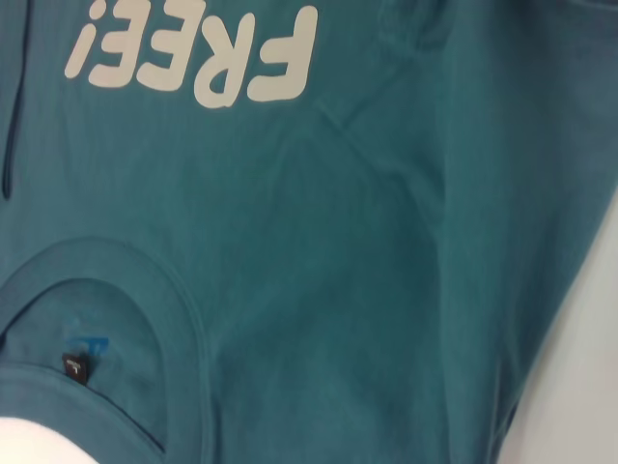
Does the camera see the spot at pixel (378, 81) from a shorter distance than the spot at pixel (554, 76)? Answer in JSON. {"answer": false}
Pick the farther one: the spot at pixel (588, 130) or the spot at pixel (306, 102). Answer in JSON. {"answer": "spot at pixel (306, 102)"}
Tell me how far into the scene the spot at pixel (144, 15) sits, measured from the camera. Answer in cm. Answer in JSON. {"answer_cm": 35.2}
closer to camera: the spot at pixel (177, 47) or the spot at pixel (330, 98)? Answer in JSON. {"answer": "spot at pixel (330, 98)"}
